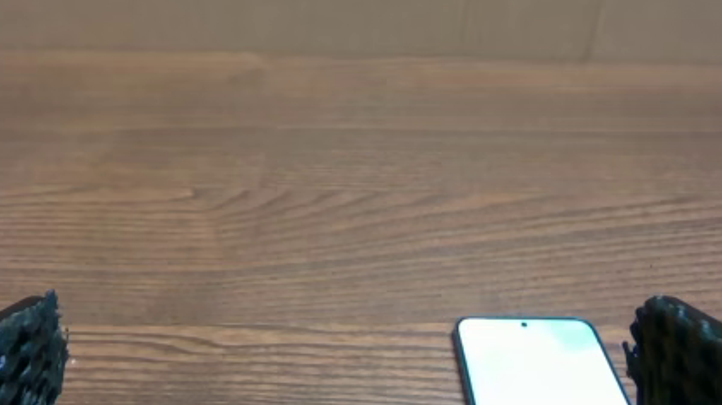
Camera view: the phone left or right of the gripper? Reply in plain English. Right, judging by the image.
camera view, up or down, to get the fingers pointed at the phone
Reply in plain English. The answer is down.
